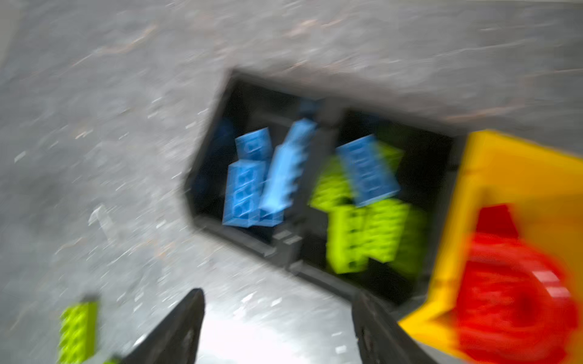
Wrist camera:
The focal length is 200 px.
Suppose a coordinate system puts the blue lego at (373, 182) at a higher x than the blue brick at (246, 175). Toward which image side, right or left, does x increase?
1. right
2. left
1
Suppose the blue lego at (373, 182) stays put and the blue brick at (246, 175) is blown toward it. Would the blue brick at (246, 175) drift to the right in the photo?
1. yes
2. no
1
